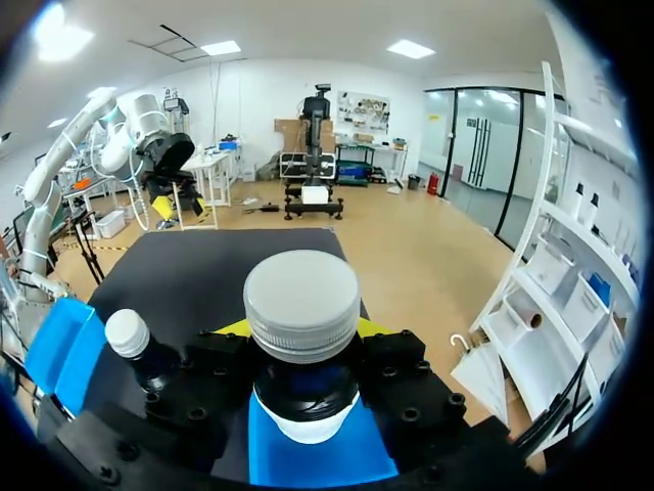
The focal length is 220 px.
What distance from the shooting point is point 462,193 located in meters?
3.128

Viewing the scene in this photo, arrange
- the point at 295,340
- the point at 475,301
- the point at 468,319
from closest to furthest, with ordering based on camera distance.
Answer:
the point at 295,340 < the point at 468,319 < the point at 475,301

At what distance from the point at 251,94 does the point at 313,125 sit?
2.173 m

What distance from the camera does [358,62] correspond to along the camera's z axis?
3144mm

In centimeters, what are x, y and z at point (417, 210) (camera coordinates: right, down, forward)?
(153.8, -43.5, 296.4)

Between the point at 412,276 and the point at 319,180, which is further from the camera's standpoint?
the point at 319,180

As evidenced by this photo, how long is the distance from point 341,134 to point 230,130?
217.2 cm

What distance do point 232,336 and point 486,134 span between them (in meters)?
3.968

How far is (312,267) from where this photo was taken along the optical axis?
0.277 feet

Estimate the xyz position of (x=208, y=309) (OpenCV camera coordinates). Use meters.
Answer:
(-0.211, 0.140, 0.379)

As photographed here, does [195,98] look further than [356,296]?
Yes

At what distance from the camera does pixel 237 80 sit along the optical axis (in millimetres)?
3058

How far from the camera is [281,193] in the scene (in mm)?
3191

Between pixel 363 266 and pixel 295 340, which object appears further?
pixel 363 266

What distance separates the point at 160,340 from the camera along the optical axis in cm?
29.0

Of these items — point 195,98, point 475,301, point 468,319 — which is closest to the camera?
point 468,319

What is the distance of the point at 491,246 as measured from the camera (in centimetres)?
216.2

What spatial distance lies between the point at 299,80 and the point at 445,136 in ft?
9.823

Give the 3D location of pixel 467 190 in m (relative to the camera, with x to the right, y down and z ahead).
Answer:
(2.644, -0.839, 2.993)

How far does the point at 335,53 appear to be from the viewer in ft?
9.597

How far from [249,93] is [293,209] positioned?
2677mm

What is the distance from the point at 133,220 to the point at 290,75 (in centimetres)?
361.6

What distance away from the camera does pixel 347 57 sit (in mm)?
3044
